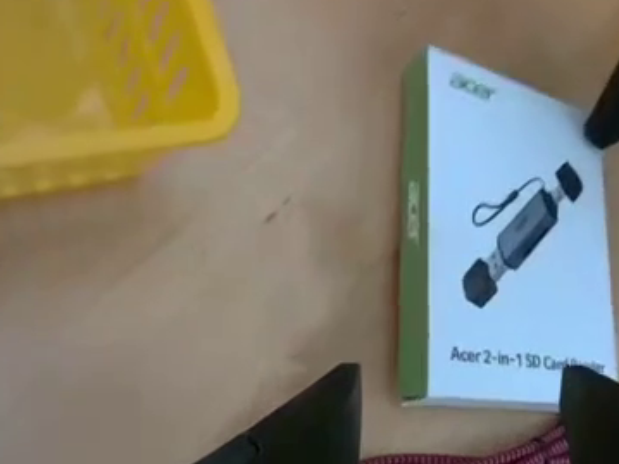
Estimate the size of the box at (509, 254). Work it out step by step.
Actual size ≈ 11.4 cm
Edges: (506, 405), (513, 81)
Apparent size = √((513 − 506)² + (405 − 81)²) = 324 px
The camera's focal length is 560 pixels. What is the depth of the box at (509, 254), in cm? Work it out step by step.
Distance = focal length × actual size / apparent size = 560 × 11.4 / 324 = 19.7 cm
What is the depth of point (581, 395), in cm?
9.2
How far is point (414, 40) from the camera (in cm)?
20.3
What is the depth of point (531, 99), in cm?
20.5
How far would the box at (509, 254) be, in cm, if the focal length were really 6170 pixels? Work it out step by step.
Distance = focal length × actual size / apparent size = 6170 × 11.4 / 324 = 217.1 cm
